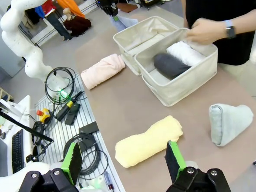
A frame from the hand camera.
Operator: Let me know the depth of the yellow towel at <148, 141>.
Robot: Looking through the camera, the yellow towel at <148, 141> is about 0.488 m away.
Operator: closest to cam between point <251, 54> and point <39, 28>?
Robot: Looking at point <251, 54> and point <39, 28>, what sits nearer the lens is point <251, 54>.
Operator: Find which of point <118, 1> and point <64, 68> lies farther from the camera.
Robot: Ranking point <118, 1> and point <64, 68> by depth, the farther comes out as point <118, 1>.
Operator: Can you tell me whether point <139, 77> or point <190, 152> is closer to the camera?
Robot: The nearer to the camera, of point <139, 77> and point <190, 152>, is point <190, 152>.
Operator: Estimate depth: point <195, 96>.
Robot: The depth of point <195, 96> is 0.592 m.
